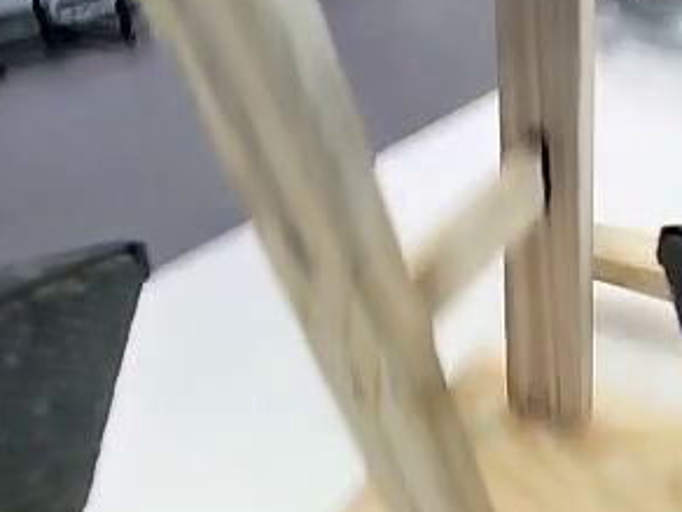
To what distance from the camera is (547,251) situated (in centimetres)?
25.9

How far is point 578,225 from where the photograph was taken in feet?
0.819

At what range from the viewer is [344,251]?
162mm

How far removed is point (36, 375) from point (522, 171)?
0.191 m

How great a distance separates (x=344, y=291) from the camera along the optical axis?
16.9 centimetres

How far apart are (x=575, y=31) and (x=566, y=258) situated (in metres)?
0.083

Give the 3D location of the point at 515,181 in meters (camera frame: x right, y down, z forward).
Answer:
(0.057, -0.025, 0.231)

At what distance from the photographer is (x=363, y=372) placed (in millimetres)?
184

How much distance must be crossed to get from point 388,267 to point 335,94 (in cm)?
4.5

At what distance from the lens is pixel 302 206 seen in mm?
158

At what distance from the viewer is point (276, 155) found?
0.152m

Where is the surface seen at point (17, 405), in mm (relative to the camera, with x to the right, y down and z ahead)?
(-31, 14, 68)

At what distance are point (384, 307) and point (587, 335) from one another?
137 mm

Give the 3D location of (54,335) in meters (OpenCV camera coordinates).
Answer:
(-0.030, 0.008, 0.076)

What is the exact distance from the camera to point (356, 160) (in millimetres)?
154

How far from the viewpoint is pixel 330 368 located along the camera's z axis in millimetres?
187

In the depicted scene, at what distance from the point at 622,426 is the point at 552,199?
0.365 ft
